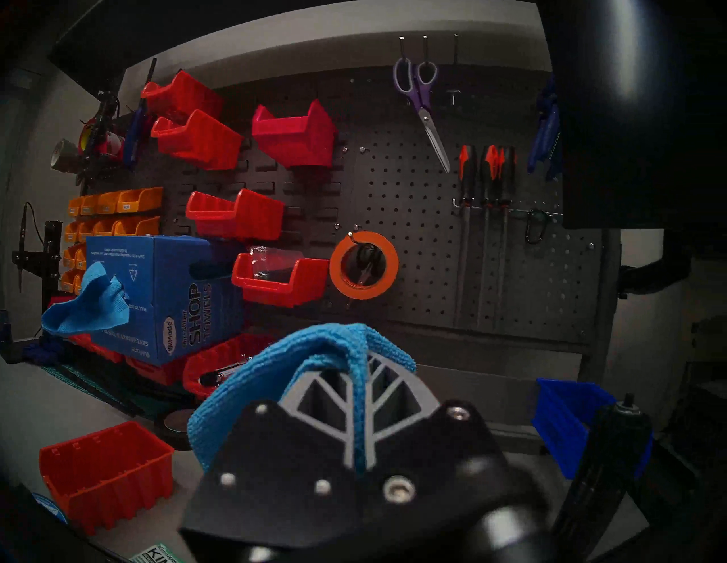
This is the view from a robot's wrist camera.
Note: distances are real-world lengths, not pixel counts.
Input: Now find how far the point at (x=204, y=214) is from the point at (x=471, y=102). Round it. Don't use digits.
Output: Fifty-one centimetres
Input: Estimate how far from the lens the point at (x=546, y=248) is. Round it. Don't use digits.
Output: Forty-four centimetres
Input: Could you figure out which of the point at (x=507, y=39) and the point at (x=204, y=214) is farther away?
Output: The point at (x=507, y=39)
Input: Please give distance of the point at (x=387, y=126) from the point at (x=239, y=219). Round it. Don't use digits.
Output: Thirty-two centimetres
